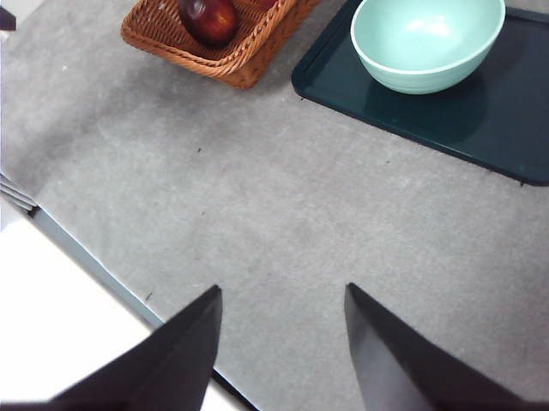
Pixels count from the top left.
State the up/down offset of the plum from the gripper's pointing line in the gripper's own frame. 107 mm up.
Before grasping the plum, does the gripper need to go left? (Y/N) Y.
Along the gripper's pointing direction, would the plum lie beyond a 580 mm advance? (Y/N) N.
